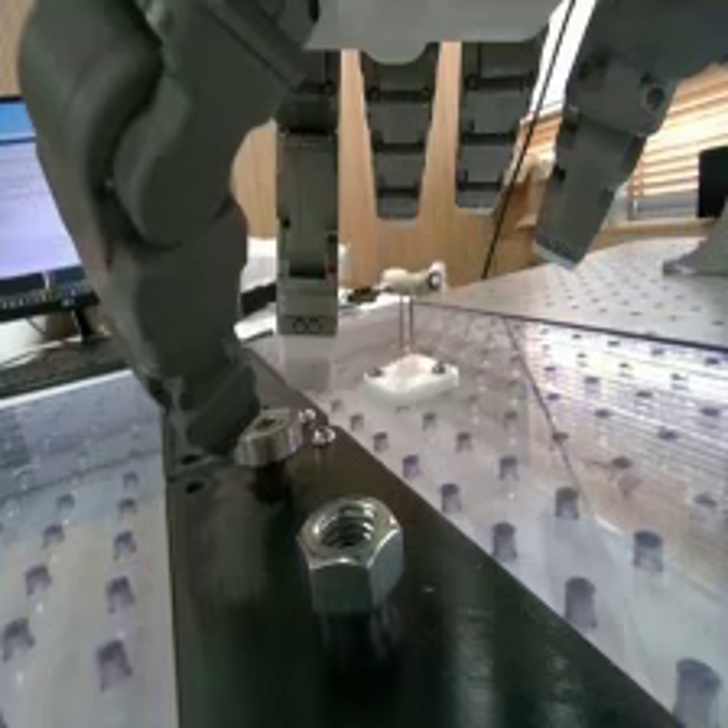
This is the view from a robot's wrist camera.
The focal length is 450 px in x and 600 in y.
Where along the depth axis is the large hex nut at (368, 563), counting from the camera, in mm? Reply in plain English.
The large hex nut at (368, 563) has a depth from the camera of 79 mm.

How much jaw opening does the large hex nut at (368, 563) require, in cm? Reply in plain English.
The breadth of the large hex nut at (368, 563) is about 1.8 cm.

